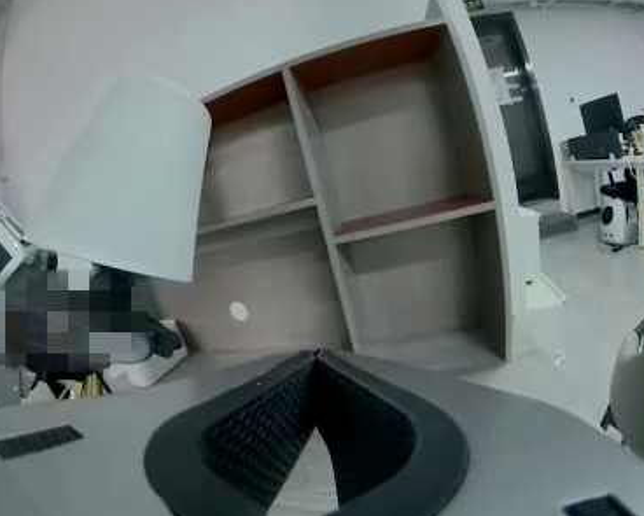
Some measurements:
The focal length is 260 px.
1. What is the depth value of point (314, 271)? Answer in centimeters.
about 59.1cm
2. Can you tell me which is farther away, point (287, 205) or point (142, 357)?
point (287, 205)
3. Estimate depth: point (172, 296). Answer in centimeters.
about 72.5cm
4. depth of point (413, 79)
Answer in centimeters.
about 42.4cm
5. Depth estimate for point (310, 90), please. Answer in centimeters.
about 46.3cm
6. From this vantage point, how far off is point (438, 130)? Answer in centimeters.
about 44.6cm
